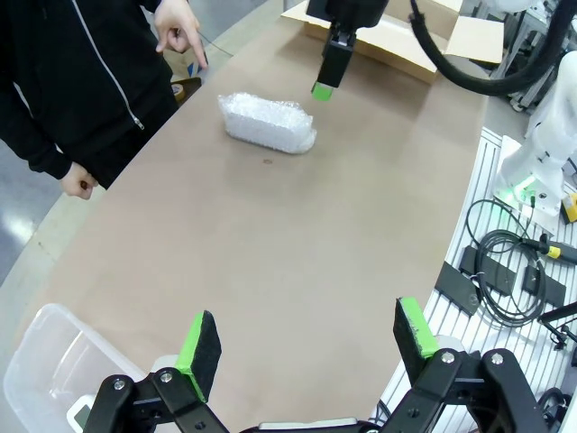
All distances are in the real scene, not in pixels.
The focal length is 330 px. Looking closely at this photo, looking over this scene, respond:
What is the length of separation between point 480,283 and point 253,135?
55.8 centimetres

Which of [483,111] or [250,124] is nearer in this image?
[250,124]

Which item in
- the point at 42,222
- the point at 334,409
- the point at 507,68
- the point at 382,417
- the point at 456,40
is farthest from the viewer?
the point at 507,68

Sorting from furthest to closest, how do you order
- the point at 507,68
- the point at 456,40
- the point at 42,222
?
the point at 507,68
the point at 42,222
the point at 456,40

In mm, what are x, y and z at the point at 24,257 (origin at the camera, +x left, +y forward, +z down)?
(1467, 1390, 208)

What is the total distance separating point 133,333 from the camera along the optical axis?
0.460 m

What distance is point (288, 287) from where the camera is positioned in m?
0.496

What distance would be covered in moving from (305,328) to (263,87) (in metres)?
0.497

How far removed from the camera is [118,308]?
0.476 metres

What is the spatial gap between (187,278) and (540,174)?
32.07 inches

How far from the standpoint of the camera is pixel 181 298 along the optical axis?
0.486 metres

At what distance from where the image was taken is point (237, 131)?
577 mm

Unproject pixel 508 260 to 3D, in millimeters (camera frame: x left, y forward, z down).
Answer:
(-524, 645, 95)

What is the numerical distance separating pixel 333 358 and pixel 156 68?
683 mm

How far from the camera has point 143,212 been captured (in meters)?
0.544

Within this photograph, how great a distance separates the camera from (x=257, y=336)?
1.525 feet

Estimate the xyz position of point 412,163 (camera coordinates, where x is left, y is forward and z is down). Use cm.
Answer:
(-23.9, 58.8, -10.8)

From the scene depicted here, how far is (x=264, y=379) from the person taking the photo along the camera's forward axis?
1.440 feet

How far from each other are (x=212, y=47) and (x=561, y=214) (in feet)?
7.627

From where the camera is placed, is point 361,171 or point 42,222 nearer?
point 361,171

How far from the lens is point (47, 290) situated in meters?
0.480

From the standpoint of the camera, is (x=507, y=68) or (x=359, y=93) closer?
(x=359, y=93)

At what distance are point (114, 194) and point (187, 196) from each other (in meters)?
0.154
